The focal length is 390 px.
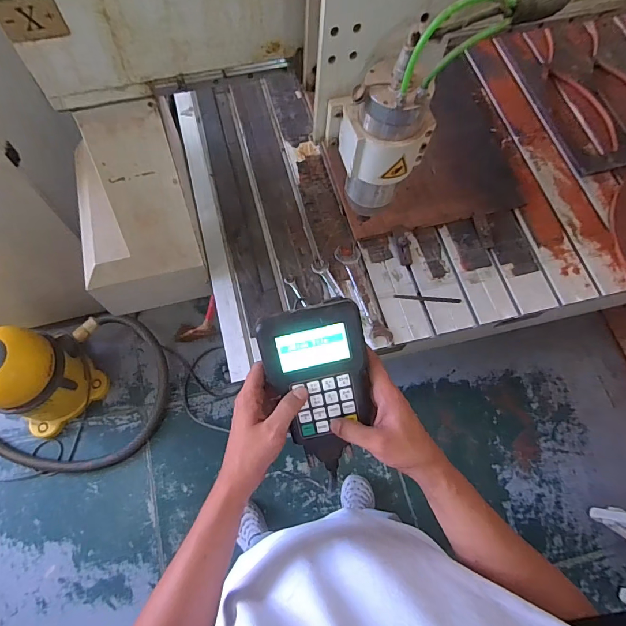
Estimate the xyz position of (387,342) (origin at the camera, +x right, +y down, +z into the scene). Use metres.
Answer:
(0.158, 0.069, 0.847)

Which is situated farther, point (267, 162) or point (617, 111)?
point (617, 111)

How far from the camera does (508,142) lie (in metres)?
1.092

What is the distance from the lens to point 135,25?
587mm

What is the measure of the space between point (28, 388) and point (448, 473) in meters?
1.337

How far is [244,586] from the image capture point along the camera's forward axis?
1.292 feet

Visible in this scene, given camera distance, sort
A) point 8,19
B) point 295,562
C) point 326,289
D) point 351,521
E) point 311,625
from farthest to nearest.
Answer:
point 326,289, point 8,19, point 351,521, point 295,562, point 311,625

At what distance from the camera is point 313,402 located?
1.333 ft

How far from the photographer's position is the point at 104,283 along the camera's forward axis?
0.816 m

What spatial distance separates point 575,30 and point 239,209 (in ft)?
3.682

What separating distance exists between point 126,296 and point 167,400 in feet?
2.393

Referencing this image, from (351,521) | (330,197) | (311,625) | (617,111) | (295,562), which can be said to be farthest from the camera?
(617,111)

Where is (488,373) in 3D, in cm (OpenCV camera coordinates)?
(71.5, 25.8, 161.9)

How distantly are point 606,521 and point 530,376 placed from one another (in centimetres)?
55.2

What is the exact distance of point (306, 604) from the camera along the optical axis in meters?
0.314

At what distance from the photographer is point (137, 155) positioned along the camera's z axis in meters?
0.742

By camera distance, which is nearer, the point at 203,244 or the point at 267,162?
the point at 203,244

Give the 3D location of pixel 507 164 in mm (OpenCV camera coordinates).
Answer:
(490, -370, 1054)

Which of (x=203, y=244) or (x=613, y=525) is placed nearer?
(x=203, y=244)

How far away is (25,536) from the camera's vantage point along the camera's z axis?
126.3 centimetres

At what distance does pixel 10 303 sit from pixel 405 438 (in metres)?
1.663

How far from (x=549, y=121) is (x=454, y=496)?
3.710 ft

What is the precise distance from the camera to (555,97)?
116.5 cm
